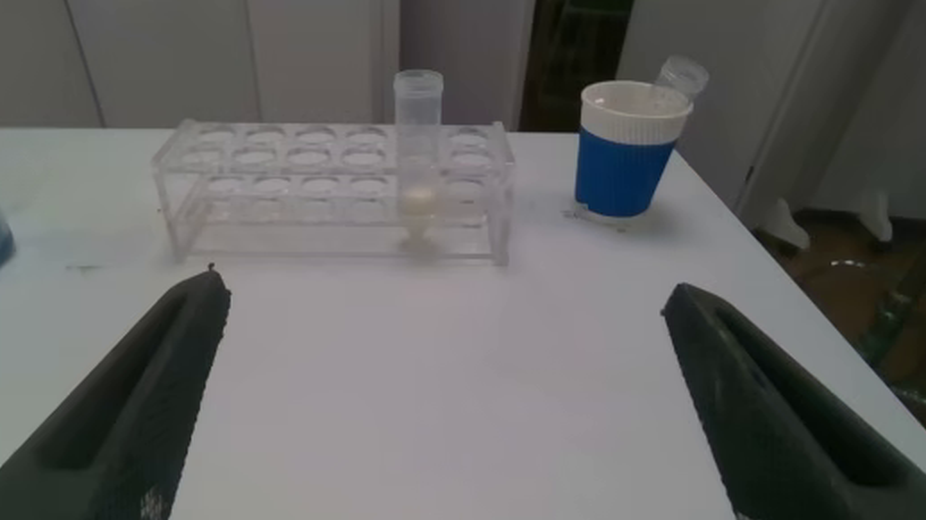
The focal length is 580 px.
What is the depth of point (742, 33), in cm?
134.0
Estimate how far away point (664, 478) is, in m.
0.277
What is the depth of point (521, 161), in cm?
55.1
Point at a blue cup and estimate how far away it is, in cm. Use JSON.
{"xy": [630, 163], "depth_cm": 42.1}
